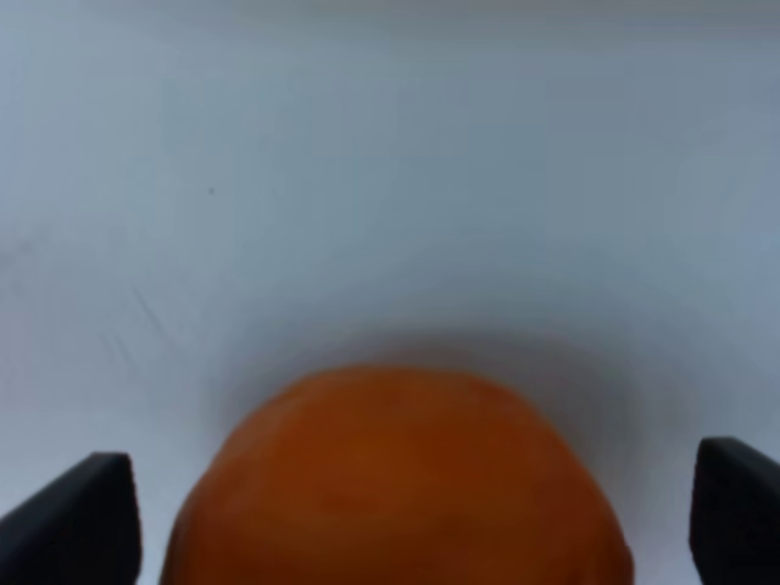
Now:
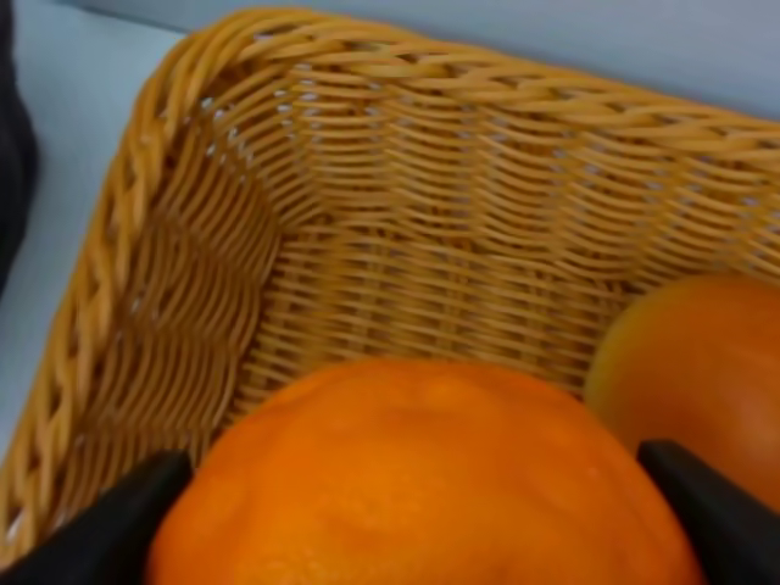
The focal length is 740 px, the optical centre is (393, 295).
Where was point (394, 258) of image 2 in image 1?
out of view
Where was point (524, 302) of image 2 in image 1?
out of view
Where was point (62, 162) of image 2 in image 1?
out of view
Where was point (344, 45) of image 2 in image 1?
out of view
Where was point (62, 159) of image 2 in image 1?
out of view
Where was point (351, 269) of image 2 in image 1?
out of view
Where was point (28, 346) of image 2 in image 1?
out of view
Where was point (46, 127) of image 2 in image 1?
out of view
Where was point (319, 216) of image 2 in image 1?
out of view
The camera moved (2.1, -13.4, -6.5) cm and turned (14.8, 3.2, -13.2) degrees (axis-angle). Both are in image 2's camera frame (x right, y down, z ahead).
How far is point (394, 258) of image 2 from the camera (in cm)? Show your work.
In image 1: out of view, so can't triangulate
Depth by eye ≈ 23.7 cm
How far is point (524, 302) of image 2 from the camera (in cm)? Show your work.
In image 1: out of view, so can't triangulate
Depth by eye ≈ 23.5 cm
